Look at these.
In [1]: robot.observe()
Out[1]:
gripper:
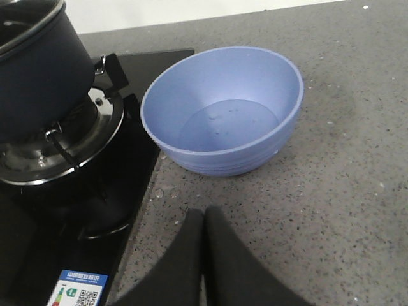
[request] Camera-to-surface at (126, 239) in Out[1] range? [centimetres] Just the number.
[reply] 28.3
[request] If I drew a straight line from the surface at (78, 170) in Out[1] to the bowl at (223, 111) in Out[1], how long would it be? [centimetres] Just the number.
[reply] 17.4
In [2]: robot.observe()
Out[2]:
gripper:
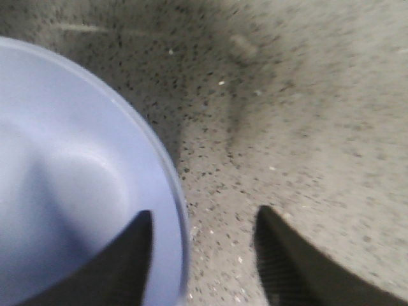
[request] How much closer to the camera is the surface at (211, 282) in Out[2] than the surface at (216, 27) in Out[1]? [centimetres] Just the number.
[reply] 33.8
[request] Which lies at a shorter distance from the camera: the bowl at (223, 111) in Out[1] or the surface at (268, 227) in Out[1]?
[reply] surface at (268, 227) in Out[1]
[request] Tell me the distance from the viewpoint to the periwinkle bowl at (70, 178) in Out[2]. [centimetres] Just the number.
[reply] 17.2
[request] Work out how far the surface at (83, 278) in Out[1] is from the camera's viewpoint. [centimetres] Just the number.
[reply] 26.4
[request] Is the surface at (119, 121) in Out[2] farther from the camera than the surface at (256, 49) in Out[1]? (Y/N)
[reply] N
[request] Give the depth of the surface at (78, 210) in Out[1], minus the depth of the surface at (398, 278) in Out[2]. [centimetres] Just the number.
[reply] 14.2
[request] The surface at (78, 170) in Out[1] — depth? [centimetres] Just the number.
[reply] 34.6
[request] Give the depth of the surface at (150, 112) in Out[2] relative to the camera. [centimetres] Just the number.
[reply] 17.4
